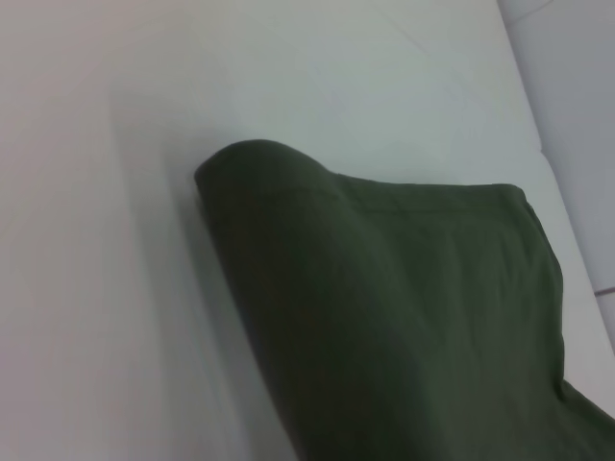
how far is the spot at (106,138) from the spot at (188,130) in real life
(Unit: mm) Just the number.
36
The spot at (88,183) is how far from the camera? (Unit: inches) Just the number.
6.5
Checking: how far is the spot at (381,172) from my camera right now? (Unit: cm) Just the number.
32.2
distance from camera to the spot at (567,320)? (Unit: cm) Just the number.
53.8
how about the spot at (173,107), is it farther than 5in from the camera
yes
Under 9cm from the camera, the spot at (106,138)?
no
